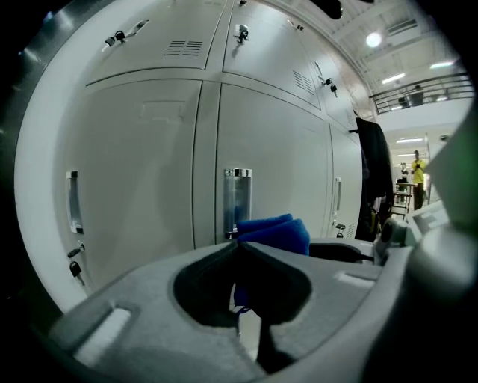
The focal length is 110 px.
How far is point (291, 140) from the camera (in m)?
0.193
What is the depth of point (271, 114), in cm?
17.7
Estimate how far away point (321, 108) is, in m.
0.226
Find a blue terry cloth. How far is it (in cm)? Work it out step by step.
Location: (244, 227)
Edges: (237, 229), (291, 214)
Size in pixels = sqrt((291 - 237)^2 + (229 - 214)^2) = 56 px
Actual size: about 6.5 cm
Depth = focal length * actual size / size in pixels = 110 * 6.5 / 56 = 12.8 cm
